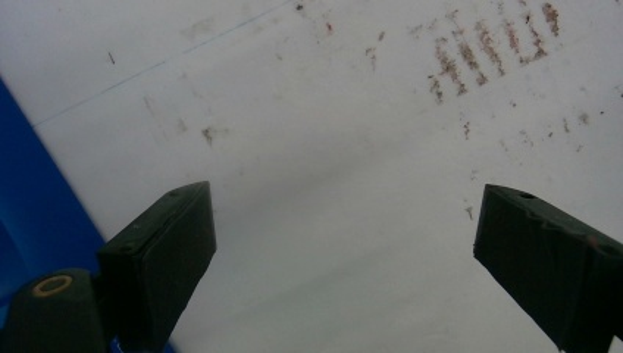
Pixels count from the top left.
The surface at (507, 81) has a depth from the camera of 0.16 metres.
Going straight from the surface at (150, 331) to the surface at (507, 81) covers 0.18 metres.
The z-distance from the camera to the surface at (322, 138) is 0.16 metres.
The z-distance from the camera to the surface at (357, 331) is 0.18 metres.
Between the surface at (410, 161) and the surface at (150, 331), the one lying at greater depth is the surface at (410, 161).
